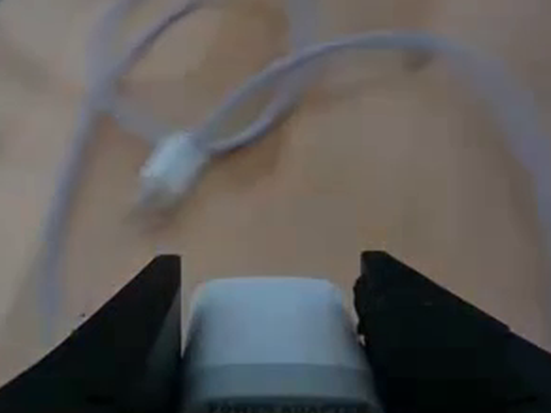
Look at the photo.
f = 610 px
camera range to point (x=359, y=291):
101 millimetres
spatial distance point (x=425, y=144) to point (x=421, y=297):
93 millimetres
depth reading for point (x=104, y=68):
255 millimetres
closer one (point (x=482, y=232), point (x=421, y=297)):
point (x=421, y=297)
camera depth of point (x=446, y=247):
154 millimetres
point (x=512, y=16) distance to camera:
191 millimetres
point (x=425, y=144) range from camera:
174 millimetres
